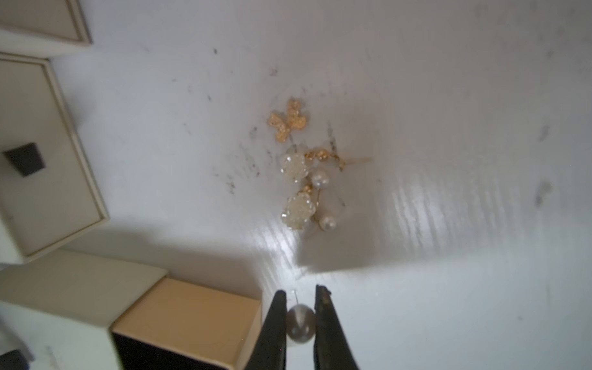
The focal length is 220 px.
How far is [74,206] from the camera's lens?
0.349ft

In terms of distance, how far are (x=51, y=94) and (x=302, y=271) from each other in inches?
5.57

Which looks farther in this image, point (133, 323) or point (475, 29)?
point (133, 323)

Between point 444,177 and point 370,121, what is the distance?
0.114ft

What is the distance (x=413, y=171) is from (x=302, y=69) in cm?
5.6

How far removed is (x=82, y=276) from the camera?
11.7 centimetres

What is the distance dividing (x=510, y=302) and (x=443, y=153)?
70 mm

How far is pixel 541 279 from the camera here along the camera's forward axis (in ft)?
0.292

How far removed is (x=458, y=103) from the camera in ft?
0.249

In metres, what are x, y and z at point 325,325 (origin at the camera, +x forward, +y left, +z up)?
(0.074, -0.010, -0.044)

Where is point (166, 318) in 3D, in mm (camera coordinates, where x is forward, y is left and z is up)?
(102, 61, -58)

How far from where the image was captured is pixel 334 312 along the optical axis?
0.264 feet

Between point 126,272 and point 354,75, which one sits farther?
point 126,272

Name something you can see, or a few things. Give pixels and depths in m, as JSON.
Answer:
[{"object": "tan drawer", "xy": [186, 311], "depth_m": 0.105}, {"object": "white table", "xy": [451, 123], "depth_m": 0.078}, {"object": "small pearl earring", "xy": [300, 321], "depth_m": 0.086}]

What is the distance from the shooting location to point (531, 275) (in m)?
0.089

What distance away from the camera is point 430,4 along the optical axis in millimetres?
69

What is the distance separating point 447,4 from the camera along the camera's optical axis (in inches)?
2.69
